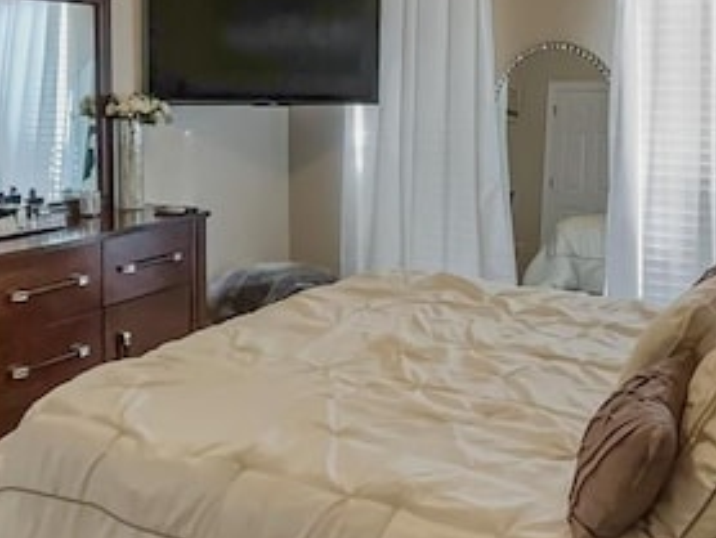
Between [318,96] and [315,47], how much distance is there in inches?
8.7

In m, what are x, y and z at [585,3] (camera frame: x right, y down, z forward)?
(0.99, -1.15, 4.11)

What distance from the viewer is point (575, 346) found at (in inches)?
99.2

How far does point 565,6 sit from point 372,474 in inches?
120

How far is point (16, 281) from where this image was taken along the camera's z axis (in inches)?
132

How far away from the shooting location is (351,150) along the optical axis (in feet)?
16.0

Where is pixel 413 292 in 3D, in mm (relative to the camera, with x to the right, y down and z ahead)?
(181, 73, 3095)

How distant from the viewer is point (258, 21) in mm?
4379

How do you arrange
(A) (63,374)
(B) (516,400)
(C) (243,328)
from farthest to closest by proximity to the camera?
(A) (63,374), (C) (243,328), (B) (516,400)

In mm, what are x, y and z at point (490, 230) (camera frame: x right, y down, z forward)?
(617, -179, 4455)

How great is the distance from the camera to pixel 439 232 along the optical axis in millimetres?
4596

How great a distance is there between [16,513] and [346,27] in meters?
3.05

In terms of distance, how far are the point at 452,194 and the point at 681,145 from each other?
113 centimetres

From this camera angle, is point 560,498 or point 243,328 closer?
point 560,498

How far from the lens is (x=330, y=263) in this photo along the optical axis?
16.6ft

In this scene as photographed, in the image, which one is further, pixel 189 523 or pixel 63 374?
pixel 63 374

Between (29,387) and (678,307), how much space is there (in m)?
2.35

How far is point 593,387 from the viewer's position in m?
2.20

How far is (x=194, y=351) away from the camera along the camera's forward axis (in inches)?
98.6

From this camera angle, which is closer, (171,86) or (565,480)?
(565,480)

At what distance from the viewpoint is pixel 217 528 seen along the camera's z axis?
67.0 inches

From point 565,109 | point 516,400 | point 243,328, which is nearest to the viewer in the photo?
point 516,400

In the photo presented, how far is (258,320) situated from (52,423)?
32.9 inches
